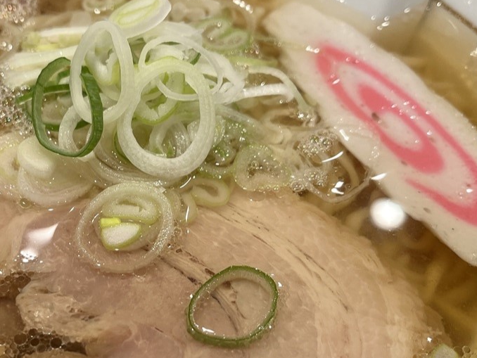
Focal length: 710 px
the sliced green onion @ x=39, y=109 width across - 1.7 centimeters
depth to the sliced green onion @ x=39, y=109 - 17.4 centimeters
